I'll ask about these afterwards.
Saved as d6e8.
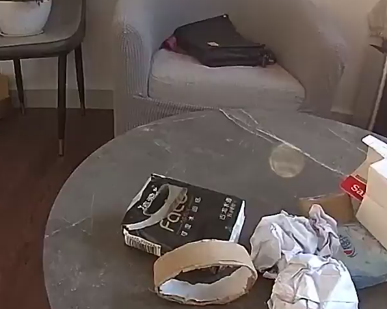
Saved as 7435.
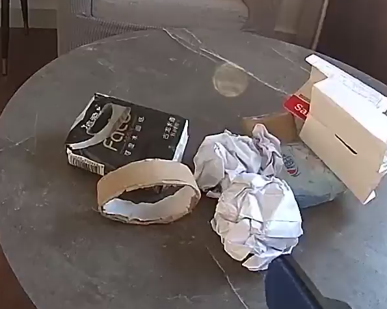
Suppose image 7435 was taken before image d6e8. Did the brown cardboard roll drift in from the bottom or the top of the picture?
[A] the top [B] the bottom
A

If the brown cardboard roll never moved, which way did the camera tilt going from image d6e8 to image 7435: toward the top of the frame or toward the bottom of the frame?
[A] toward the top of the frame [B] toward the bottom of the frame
B

